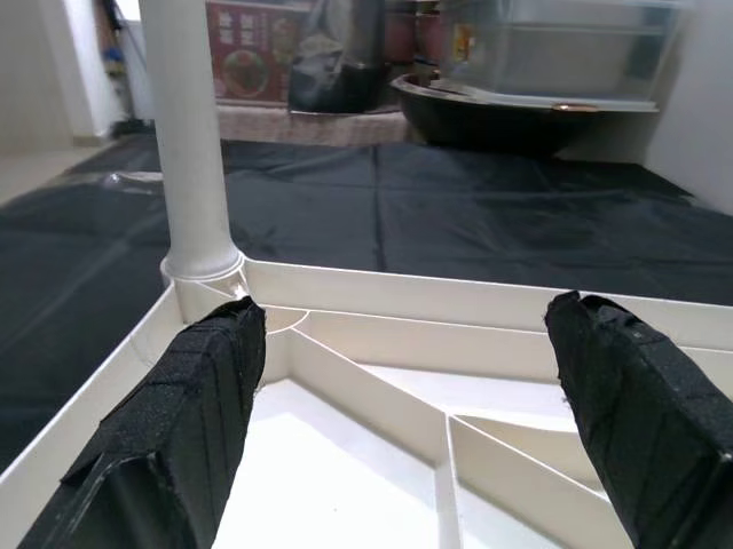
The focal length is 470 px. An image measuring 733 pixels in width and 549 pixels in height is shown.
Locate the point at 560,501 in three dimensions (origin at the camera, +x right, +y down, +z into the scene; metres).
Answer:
(0.079, 0.094, 0.186)

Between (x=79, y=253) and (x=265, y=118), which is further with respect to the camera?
(x=265, y=118)

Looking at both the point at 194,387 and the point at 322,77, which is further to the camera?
the point at 322,77

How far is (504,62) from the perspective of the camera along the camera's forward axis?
67.8 centimetres

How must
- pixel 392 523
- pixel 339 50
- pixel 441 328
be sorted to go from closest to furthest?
pixel 392 523 < pixel 441 328 < pixel 339 50

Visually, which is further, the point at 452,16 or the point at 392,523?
the point at 452,16

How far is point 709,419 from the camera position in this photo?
6.3 centimetres

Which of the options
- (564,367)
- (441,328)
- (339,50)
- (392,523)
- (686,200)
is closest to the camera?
(564,367)

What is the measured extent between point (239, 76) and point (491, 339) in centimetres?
92.7

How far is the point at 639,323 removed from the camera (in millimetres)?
83

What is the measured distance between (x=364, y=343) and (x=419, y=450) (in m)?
0.07

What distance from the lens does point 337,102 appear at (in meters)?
1.04

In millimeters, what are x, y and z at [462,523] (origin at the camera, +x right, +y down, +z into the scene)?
(40, 104, 187)

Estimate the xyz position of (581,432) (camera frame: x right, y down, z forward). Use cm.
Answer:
(4.3, 3.3, 9.1)

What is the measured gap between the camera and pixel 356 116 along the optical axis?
1.04m

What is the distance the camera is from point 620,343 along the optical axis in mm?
79

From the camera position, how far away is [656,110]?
705 mm

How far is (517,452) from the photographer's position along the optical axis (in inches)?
7.61

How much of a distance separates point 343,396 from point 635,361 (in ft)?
0.61

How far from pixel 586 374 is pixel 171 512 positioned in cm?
7.4

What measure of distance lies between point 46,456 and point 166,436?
16.0 cm

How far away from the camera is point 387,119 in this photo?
1045mm

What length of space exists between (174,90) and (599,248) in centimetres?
40.3
